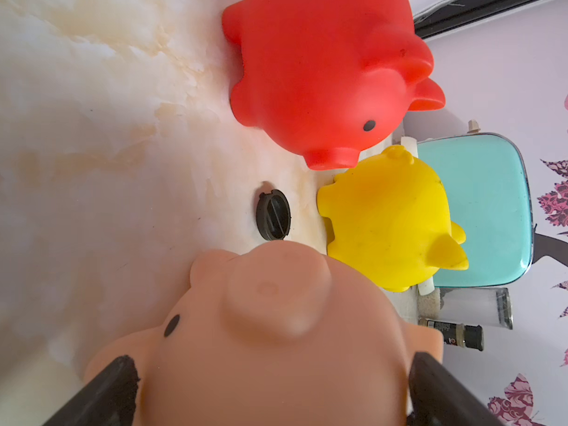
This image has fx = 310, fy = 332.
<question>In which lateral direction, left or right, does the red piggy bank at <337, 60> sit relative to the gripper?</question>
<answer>right</answer>
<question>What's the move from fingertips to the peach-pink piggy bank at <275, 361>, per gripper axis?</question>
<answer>right: 0.2 centimeters, then up: 1.5 centimeters, then back: 0.7 centimeters</answer>
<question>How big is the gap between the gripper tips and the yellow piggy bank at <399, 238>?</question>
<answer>19.1 centimeters</answer>
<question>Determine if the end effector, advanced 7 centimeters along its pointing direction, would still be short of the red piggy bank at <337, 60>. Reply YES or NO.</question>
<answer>YES</answer>
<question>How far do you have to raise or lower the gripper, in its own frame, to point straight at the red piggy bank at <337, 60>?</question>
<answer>up: 7.5 centimeters</answer>
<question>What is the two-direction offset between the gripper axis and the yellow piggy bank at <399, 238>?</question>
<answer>right: 10.7 centimeters, then down: 5.4 centimeters</answer>
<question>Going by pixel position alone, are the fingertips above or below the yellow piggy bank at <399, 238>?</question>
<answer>below</answer>
